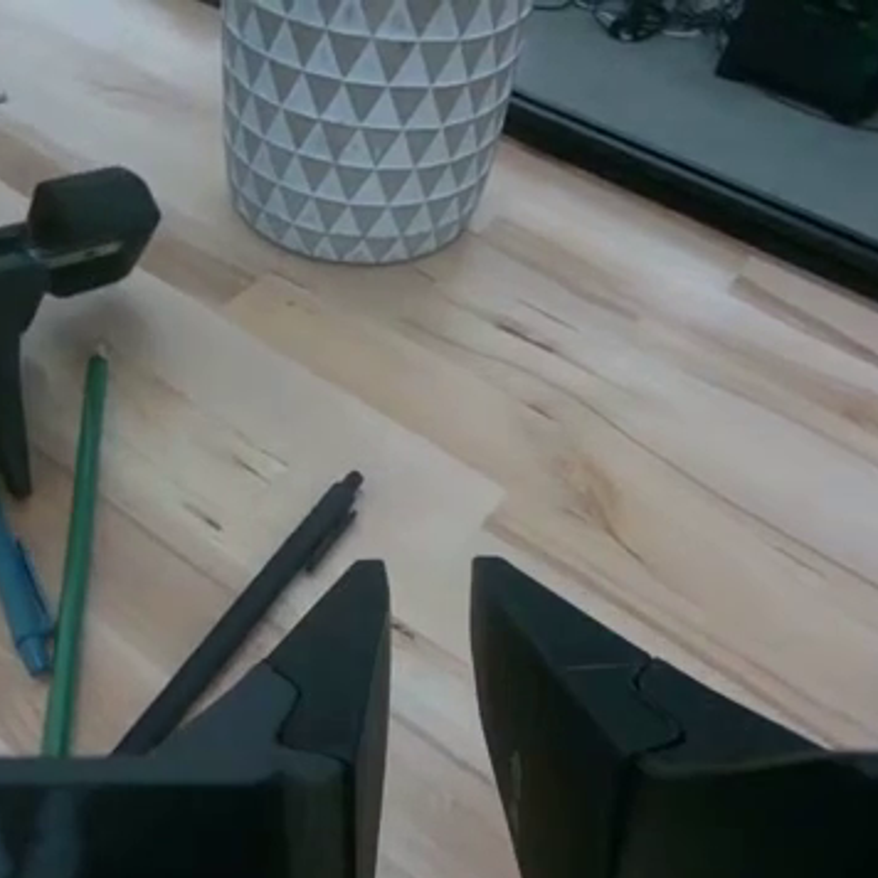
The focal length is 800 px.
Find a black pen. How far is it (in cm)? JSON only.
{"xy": [331, 516], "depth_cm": 28.1}
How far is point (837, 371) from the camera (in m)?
0.37
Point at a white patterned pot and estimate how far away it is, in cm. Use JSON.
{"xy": [368, 82], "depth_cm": 31.0}
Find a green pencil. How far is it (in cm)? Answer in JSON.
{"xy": [80, 546], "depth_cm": 27.0}
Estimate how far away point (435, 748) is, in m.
0.24
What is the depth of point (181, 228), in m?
0.39
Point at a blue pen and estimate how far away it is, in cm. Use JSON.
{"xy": [8, 556], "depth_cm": 26.4}
